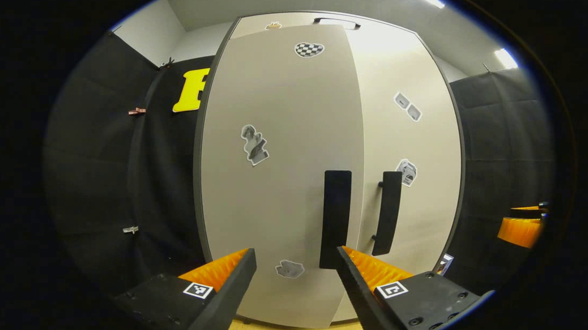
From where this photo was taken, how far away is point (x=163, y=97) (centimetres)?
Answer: 69.1 centimetres
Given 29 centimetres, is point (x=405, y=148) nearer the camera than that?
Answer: yes
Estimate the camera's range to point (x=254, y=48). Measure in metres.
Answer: 0.244 metres
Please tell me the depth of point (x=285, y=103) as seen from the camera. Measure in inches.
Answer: 8.5 inches
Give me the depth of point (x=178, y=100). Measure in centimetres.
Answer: 71.3 centimetres
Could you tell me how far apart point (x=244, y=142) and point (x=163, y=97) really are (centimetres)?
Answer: 91.0 centimetres
